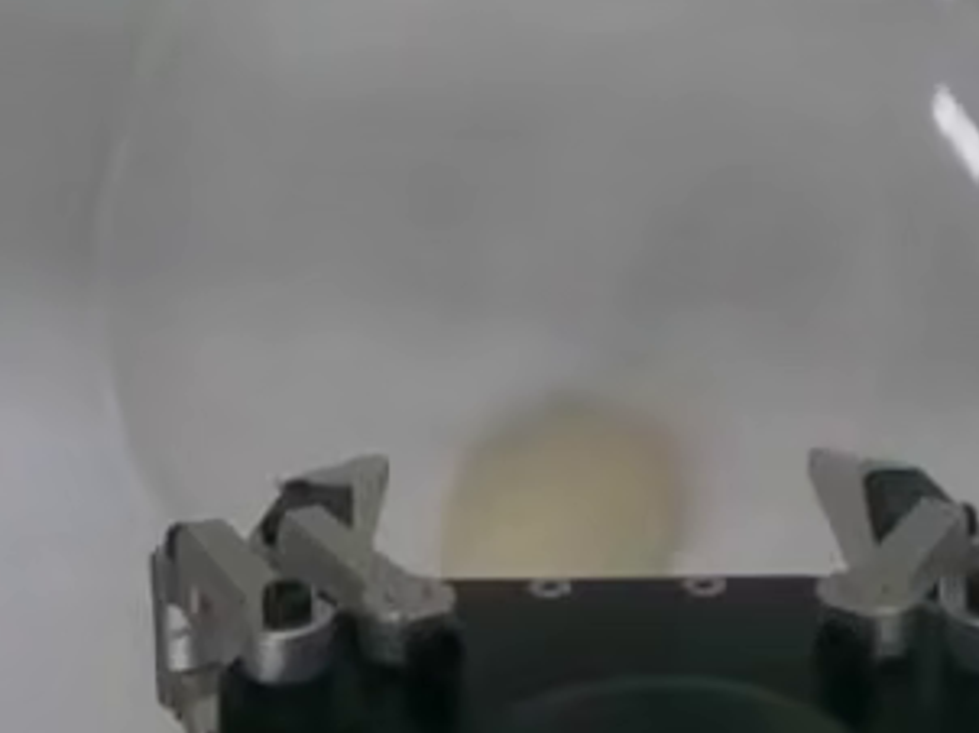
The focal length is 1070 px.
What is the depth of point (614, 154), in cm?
35.7
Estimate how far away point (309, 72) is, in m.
0.331
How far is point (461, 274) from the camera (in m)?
0.347
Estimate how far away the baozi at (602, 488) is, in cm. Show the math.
True size ≈ 7.9 cm
Edges: (452, 488), (685, 488)
Size in pixels = 685 - 452 = 233 px
Depth = focal length · true size / size in pixels = 1070 · 7.9 / 233 = 36.3 cm
